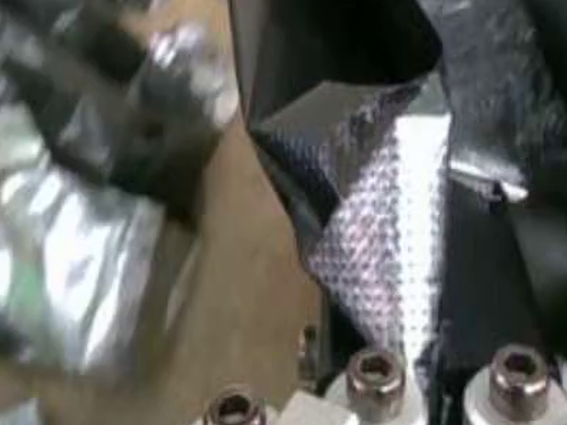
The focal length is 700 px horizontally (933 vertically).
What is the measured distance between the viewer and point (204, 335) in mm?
409

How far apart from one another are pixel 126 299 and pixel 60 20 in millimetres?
133

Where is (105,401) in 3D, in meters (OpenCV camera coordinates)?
(-0.097, 0.078, 0.397)

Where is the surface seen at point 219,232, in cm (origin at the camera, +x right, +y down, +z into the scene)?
(-3.9, 0.9, 44.0)

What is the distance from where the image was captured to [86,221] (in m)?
0.326

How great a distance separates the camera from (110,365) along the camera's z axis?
340 millimetres

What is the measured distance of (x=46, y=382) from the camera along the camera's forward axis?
1.316ft

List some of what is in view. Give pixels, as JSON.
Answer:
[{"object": "bag", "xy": [398, 236]}]

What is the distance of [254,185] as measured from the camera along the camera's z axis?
0.451 meters

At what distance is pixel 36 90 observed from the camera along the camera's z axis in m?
0.323

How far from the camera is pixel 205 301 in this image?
0.419m

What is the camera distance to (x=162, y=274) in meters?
0.361
